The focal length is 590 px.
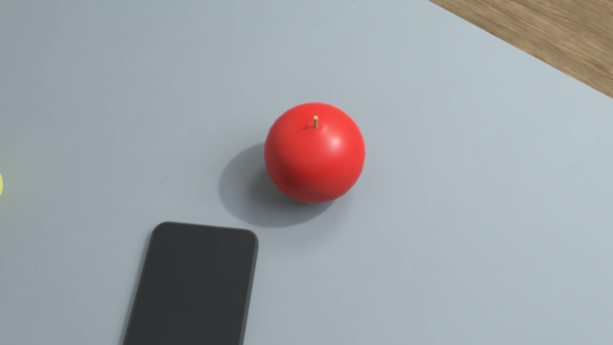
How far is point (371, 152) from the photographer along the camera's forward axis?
1.518ft

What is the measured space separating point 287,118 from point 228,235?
9.2 cm

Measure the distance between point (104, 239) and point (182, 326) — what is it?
0.091 metres

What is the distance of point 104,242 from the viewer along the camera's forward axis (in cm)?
42.3

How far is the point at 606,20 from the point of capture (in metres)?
1.538

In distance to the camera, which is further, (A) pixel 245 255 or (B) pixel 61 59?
(B) pixel 61 59

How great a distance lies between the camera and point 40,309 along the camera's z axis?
0.398 meters

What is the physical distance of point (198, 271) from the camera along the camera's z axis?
404 mm

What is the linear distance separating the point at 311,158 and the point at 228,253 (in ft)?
0.295

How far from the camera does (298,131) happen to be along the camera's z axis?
0.394 m

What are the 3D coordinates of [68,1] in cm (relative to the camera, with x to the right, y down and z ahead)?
(-21.8, -15.7, 54.4)

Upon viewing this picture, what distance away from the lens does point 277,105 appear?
0.485 meters

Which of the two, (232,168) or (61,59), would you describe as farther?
(61,59)

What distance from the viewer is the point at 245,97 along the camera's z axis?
1.605 ft

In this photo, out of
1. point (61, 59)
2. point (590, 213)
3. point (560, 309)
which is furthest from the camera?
point (61, 59)

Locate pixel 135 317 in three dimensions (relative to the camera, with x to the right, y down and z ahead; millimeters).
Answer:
(-112, 95, 388)

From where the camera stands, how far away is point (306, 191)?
39.9 centimetres

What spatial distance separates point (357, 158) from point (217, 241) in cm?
11.4

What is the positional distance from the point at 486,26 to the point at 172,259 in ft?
4.338

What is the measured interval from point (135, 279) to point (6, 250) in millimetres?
97

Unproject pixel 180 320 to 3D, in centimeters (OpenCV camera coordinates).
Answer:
(-8.3, 9.6, 38.7)

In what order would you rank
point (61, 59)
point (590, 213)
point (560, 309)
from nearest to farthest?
point (560, 309) < point (590, 213) < point (61, 59)
